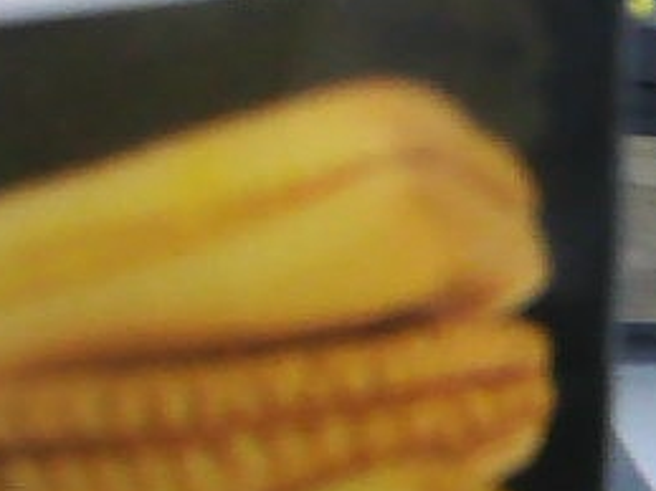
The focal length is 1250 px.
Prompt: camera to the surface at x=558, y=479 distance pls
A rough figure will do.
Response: ~6 cm

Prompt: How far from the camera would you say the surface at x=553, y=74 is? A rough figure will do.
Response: ~6 cm

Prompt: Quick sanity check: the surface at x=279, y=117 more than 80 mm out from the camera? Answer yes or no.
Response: no

